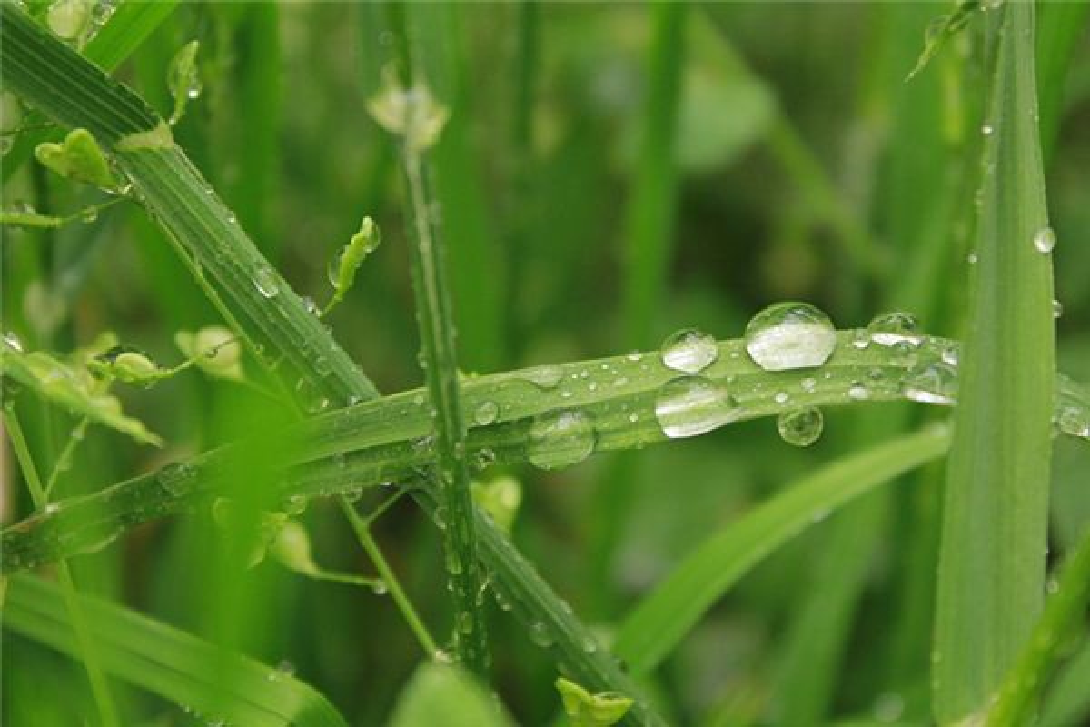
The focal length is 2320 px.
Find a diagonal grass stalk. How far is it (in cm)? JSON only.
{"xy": [444, 400], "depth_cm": 10.1}
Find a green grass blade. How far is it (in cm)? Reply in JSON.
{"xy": [760, 544], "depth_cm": 14.5}
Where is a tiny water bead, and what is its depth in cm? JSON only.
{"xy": [789, 337], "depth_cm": 11.3}
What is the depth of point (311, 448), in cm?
10.9
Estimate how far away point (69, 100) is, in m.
0.107
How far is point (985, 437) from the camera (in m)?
0.110
